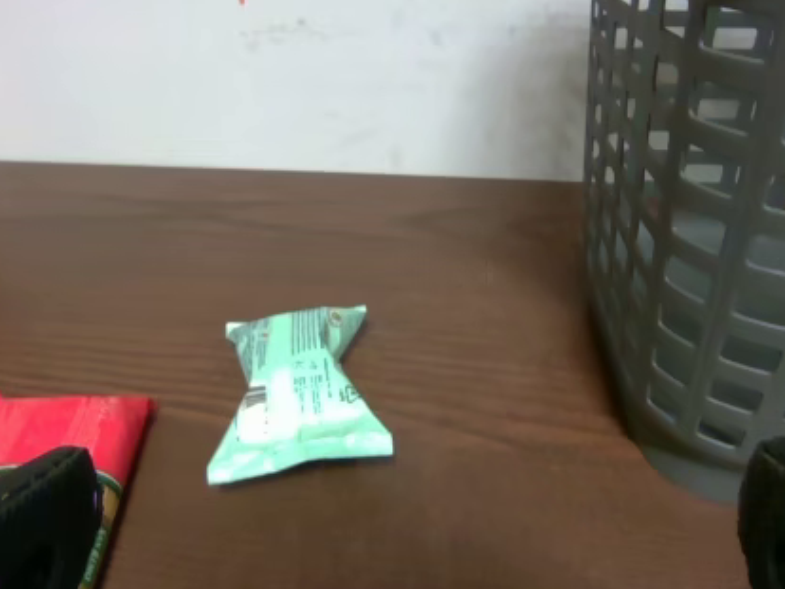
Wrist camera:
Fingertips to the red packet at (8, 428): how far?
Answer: My estimate: 279 mm.
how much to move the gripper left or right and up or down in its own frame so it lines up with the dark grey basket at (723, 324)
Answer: The alignment correction needed for the dark grey basket at (723, 324) in the gripper frame is 128 mm to the right and 51 mm down.
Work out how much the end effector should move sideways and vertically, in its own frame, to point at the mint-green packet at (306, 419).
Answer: It's 39 mm to the left and 125 mm down.
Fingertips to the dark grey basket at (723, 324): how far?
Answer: My estimate: 189 mm.
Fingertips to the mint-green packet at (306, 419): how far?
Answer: My estimate: 210 mm.
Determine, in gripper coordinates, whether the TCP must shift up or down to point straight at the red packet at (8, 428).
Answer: For pointing at the red packet at (8, 428), the required vertical shift in the gripper frame is down.
